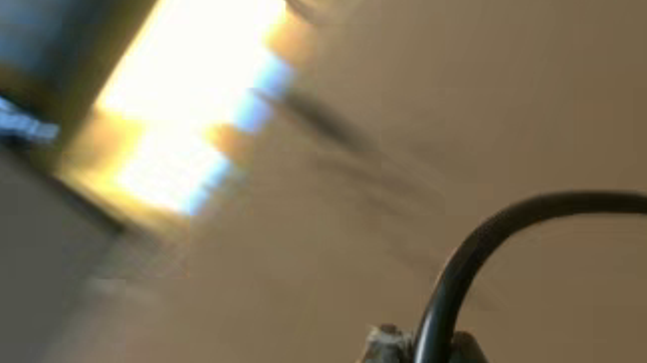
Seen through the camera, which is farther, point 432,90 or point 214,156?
point 214,156

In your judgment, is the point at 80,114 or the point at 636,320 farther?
the point at 80,114

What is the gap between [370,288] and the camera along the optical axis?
0.540 meters

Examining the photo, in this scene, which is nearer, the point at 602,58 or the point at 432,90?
the point at 602,58

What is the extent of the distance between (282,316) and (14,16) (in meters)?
2.857

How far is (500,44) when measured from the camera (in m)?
0.438

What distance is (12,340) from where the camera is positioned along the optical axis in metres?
3.165

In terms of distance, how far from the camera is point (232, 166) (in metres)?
0.540

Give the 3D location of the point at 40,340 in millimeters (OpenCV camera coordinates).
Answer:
(-1200, 678, 3140)

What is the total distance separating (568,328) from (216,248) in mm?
294

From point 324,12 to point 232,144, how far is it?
0.131 metres

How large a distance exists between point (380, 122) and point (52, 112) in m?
2.855

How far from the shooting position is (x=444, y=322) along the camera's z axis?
0.291 feet

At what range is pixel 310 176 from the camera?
0.521 meters

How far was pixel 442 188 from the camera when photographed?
1.604ft

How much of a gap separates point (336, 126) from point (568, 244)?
0.197m

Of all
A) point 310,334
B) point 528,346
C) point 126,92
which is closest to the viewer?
point 528,346

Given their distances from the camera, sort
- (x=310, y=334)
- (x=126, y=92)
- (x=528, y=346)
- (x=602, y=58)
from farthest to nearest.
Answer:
(x=126, y=92) > (x=310, y=334) > (x=528, y=346) > (x=602, y=58)

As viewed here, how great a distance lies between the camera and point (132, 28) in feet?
9.544

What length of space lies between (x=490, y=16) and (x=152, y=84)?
262.2 cm

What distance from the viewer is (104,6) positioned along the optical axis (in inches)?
114.81

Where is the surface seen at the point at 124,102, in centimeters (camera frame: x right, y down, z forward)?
(-83.4, -34.5, 295.4)

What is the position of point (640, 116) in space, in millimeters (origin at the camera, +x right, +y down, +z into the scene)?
(220, -44, 421)
